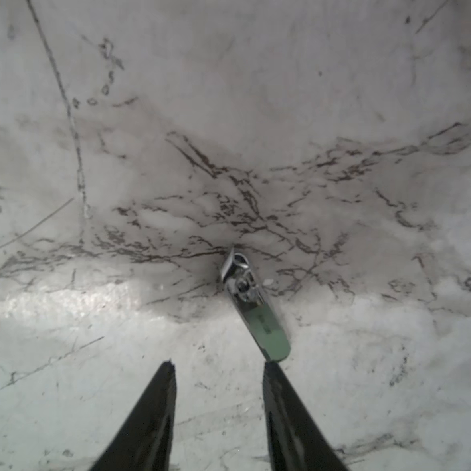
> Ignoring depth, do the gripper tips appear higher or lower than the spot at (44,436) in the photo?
In the photo, the gripper tips appear higher than the spot at (44,436).
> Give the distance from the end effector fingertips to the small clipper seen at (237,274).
Something like 0.036 meters.
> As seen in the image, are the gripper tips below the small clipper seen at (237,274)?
Yes.
